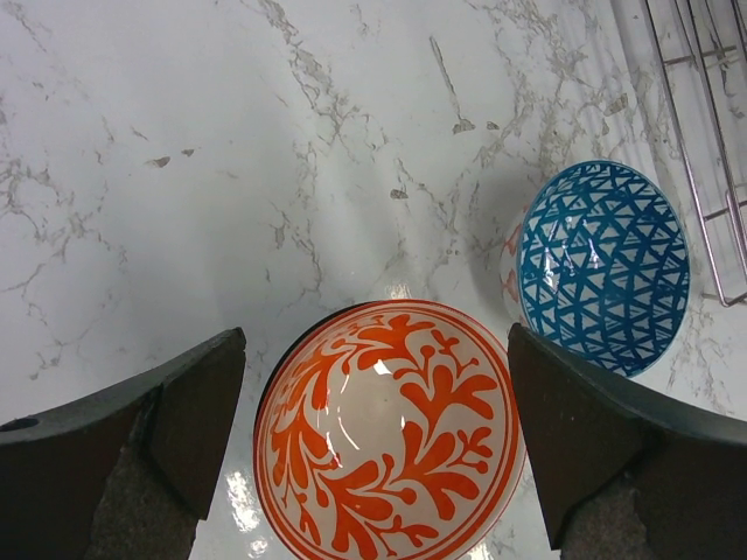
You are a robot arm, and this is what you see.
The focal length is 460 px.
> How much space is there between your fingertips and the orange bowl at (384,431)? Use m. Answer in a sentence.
The gap between the jaw tips and the orange bowl at (384,431) is about 0.095 meters.
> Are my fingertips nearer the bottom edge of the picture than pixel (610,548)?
No.
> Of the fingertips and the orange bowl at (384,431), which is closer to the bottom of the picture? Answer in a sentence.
The orange bowl at (384,431) is closer to the bottom edge than the fingertips.
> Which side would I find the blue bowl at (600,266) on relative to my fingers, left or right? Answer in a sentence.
In the photo, the blue bowl at (600,266) is found to the right of the gripper.
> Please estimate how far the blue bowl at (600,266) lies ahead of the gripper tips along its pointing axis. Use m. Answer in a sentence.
Measured along the approach axis, the fingertips are short of the blue bowl at (600,266) by 0.111 meters.
